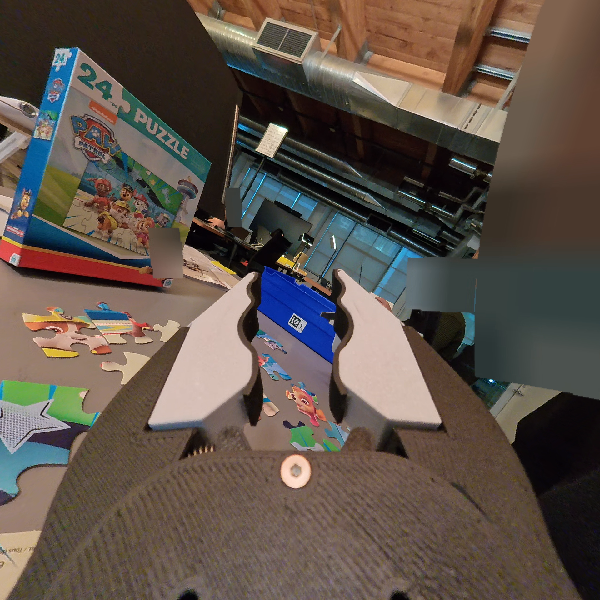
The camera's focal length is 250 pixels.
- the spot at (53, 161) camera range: 24 centimetres
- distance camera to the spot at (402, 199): 471 centimetres
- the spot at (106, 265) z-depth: 31 centimetres
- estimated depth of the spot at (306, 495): 5 centimetres
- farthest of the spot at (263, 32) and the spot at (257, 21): the spot at (257, 21)
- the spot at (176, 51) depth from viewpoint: 39 centimetres
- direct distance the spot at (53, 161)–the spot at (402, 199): 526 centimetres
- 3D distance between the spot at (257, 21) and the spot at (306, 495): 472 centimetres
